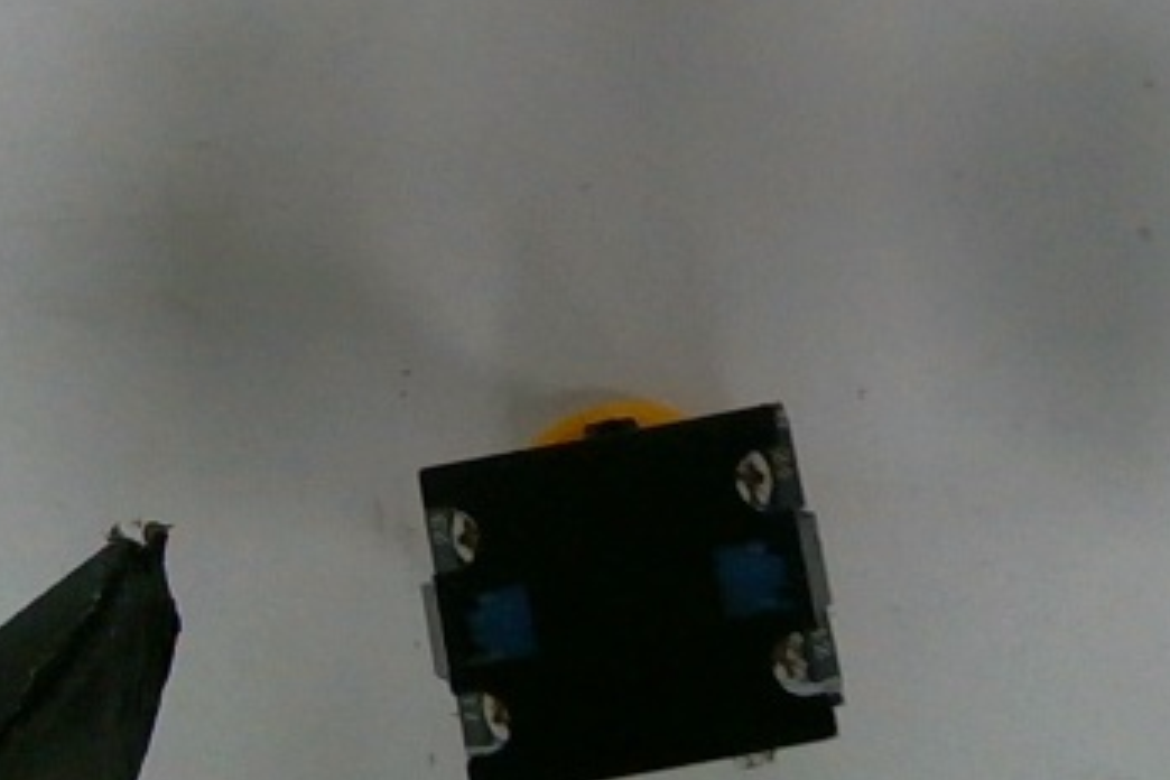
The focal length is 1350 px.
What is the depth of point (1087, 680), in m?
0.18
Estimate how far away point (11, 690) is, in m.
0.08
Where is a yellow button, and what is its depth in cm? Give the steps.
Location: (630, 596)
Endpoints: (432, 616), (816, 547)
Size in pixels = sqrt((816 - 432)^2 + (616 - 547)^2) = 390 px
Real size: about 3.5 cm
Depth = focal length * real size / size in pixels = 1350 * 3.5 / 390 = 12.1 cm
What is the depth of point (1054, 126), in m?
0.20
